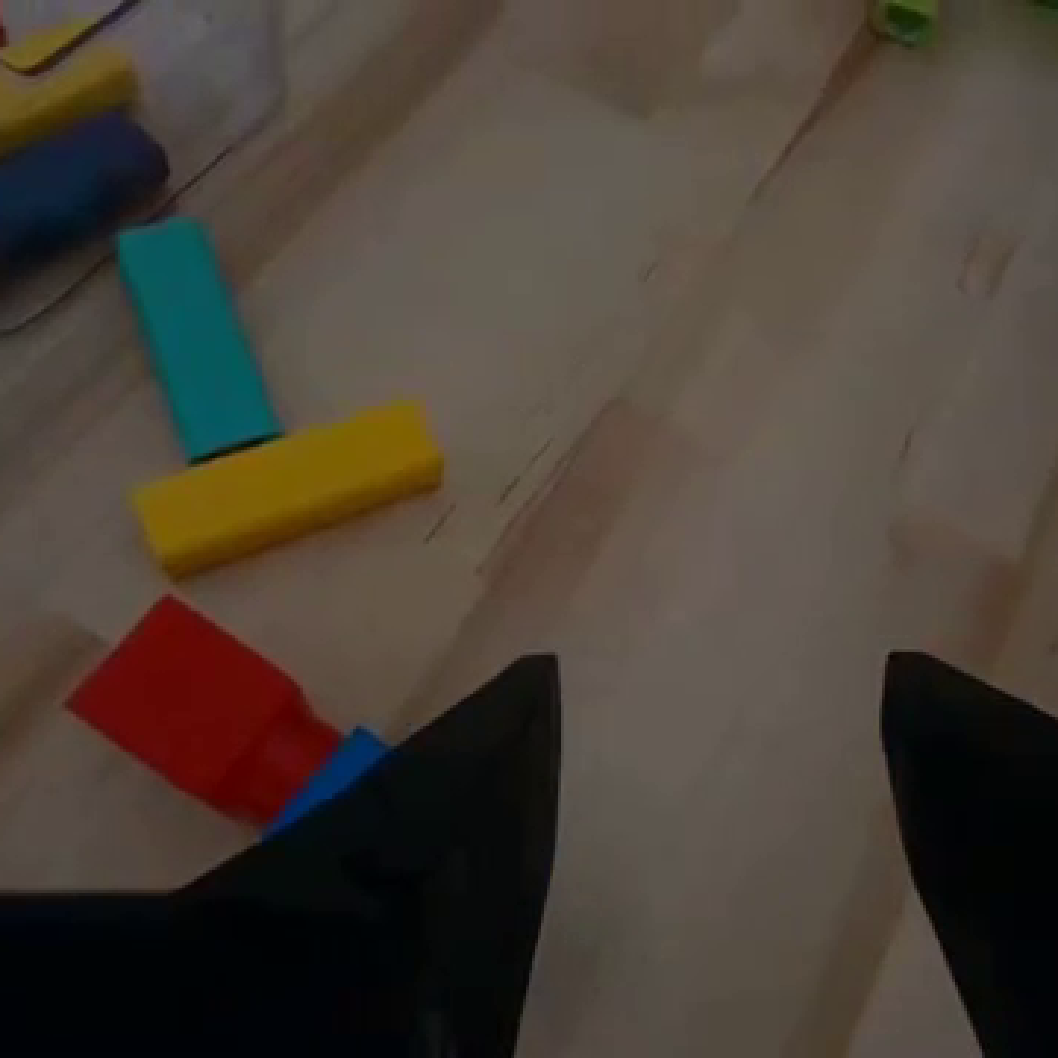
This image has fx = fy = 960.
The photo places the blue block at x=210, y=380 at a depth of 25.5 centimetres.
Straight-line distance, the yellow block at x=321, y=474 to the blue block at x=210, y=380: 4.2 centimetres.
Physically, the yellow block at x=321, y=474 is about 7.4 centimetres in length.
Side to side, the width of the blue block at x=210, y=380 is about 2.4 centimetres.
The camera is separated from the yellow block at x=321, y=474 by 24.9 centimetres.
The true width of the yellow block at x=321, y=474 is 2.5 centimetres.
